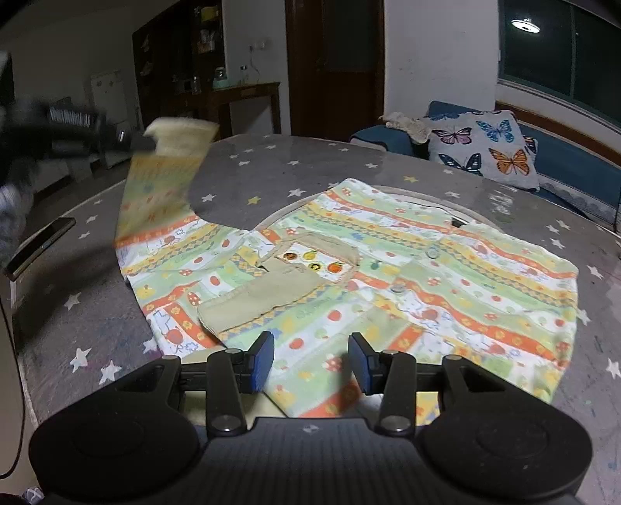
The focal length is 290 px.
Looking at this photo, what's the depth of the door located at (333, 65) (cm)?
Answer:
around 200 centimetres
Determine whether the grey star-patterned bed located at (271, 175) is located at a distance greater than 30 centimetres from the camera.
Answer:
yes
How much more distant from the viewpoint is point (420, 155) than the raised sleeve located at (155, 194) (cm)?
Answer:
around 114 centimetres
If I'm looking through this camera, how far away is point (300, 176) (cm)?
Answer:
around 44 centimetres
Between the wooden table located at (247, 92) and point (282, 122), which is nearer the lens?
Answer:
the wooden table located at (247, 92)
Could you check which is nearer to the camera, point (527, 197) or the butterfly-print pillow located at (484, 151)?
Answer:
point (527, 197)
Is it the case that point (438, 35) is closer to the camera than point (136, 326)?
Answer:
no
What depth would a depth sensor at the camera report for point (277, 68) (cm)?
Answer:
around 204 centimetres
